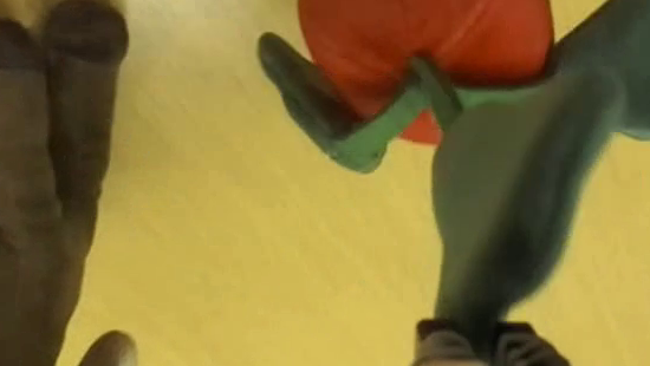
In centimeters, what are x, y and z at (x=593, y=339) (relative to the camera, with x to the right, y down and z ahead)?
(18.1, 10.6, 57.7)

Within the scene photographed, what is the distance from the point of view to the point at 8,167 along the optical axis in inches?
12.34

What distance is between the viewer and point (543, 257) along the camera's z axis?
158mm

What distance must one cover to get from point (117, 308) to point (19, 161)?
179 mm

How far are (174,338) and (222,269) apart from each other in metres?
0.07

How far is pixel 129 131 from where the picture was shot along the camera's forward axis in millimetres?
392

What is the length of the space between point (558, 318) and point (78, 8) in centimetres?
36.0

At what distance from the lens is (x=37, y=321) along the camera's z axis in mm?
314

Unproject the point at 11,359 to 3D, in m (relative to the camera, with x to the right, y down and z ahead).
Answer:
(-0.113, 0.064, 0.309)

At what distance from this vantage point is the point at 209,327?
0.50 metres

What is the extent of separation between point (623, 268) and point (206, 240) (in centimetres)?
25.6

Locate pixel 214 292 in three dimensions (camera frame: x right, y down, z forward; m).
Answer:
(-0.062, 0.061, 0.481)

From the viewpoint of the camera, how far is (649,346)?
23.42 inches

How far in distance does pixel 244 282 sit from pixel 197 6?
177 mm

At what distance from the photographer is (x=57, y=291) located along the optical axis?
320 mm

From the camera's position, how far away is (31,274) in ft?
1.02

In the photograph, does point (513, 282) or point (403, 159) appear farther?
point (403, 159)

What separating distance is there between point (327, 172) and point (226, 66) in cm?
8.3

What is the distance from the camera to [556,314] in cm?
54.9
